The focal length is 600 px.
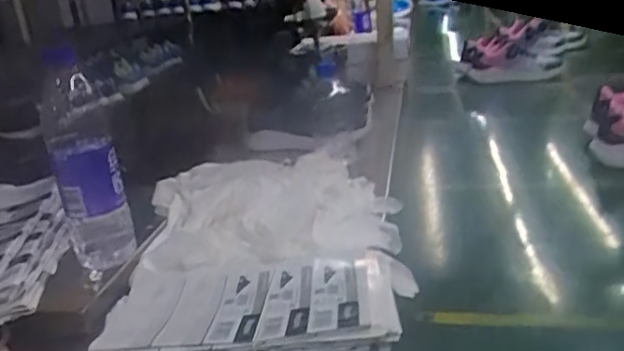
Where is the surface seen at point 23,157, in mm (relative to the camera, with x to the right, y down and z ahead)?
(-921, -58, 1920)

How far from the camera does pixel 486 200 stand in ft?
2.720

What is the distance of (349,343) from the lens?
48.2 cm

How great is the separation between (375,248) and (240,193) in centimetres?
19.8

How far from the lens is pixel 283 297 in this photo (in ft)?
1.838

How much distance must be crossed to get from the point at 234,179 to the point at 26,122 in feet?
4.180

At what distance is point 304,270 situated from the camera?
0.596 metres

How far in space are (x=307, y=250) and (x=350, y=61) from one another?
0.888m

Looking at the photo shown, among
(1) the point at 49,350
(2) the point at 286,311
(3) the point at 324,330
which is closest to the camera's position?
(3) the point at 324,330

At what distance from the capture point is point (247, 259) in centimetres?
63.5

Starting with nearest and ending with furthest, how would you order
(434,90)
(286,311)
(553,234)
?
(286,311) → (553,234) → (434,90)

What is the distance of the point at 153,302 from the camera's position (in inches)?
23.31

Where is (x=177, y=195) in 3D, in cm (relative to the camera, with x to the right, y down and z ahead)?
(-17.5, 2.6, 78.5)

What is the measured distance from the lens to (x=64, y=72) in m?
0.594

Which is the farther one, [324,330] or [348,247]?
[348,247]

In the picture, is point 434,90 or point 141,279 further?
point 434,90

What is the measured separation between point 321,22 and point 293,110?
424 millimetres

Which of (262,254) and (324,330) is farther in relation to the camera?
(262,254)

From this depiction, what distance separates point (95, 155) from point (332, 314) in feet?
0.997

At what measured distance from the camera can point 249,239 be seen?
660mm

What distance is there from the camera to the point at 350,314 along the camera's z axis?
0.510 meters

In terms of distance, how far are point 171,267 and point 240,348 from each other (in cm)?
17.0

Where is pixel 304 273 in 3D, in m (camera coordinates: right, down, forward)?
(-0.007, 0.097, 0.590)
